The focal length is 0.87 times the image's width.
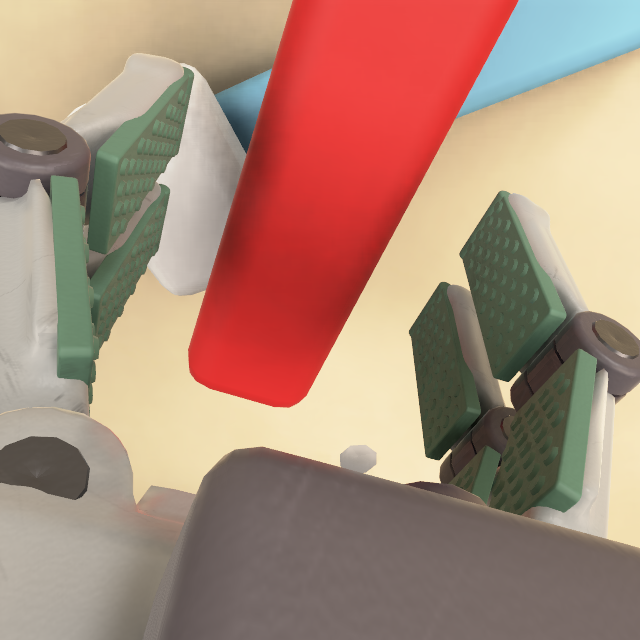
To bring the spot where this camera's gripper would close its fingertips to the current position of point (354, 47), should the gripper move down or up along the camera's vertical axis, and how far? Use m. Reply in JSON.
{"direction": "up", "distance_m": 0.040}

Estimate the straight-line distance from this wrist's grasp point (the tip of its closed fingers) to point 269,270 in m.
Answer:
0.024

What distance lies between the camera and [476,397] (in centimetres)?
12.4

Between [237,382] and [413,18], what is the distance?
11.8cm

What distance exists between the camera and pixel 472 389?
0.126 m

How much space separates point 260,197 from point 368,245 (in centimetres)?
3.1

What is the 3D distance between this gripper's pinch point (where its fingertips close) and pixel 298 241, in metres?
0.015

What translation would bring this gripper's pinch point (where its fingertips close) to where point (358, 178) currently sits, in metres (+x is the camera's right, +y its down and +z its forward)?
(0.011, -0.017, 0.001)

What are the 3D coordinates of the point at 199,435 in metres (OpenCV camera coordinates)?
(-0.076, 0.073, 0.354)

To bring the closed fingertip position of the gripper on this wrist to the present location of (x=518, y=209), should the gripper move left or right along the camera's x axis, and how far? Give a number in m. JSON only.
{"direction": "right", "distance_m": 0.047}

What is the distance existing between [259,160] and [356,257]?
0.036 meters

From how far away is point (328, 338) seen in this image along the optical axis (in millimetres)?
173

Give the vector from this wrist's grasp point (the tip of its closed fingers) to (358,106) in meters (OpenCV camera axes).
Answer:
(0.010, -0.030, -0.010)

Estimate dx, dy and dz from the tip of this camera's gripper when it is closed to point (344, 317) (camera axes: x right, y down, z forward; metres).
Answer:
(0.009, 0.017, 0.035)

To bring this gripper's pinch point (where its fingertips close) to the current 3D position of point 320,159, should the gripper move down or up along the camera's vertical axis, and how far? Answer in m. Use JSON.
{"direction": "up", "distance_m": 0.021}

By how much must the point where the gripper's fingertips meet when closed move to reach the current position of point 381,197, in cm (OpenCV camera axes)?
(1.6, -1.3, 0.4)

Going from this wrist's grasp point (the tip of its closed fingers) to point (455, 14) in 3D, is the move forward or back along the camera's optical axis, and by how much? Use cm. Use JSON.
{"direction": "back", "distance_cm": 2.3}

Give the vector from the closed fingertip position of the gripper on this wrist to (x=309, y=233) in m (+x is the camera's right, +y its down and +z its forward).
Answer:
(-0.002, -0.005, 0.012)

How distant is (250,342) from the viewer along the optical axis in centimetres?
17.3

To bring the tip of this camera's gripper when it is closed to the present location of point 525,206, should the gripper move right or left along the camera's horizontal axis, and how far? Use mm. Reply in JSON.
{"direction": "right", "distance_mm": 49}
